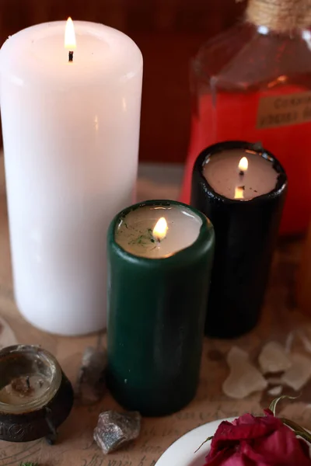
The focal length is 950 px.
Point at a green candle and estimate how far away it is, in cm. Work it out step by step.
Position in the image: (157, 304)
Edge pixels: (151, 415), (163, 200)
Size in pixels = sqrt((163 - 151)**2 + (415 - 200)**2) = 215 px
Actual size ~ 10.4 cm
Depth = focal length * actual size / size in pixels = 950 * 10.4 / 215 = 46.0 cm
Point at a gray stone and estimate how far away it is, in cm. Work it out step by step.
Position in the image: (117, 429)
Edge pixels: (96, 441), (140, 415)
Size in pixels = sqrt((140 - 96)**2 + (441 - 415)**2) = 51 px
Actual size ~ 2.5 cm
Depth = focal length * actual size / size in pixels = 950 * 2.5 / 51 = 46.6 cm
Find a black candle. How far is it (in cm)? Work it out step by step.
Position in the image: (238, 230)
Edge pixels: (236, 335), (241, 141)
Size in pixels = sqrt((241 - 236)**2 + (335 - 141)**2) = 194 px
Actual size ~ 10.3 cm
Depth = focal length * actual size / size in pixels = 950 * 10.3 / 194 = 50.4 cm
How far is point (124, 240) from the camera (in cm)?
45.5
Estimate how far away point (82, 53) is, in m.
0.463
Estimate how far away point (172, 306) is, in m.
0.447
